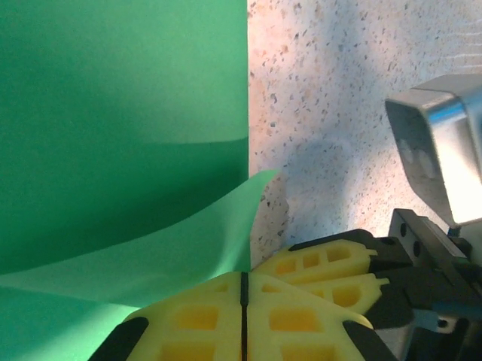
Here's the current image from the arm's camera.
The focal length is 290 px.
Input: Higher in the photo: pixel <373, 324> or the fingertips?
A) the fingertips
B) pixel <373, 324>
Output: A)
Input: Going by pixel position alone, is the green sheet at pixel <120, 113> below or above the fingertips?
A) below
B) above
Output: B)
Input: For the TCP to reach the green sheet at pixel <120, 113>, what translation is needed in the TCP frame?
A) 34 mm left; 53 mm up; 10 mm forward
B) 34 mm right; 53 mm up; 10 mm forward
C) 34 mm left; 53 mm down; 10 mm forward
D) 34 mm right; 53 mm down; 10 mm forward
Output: A)
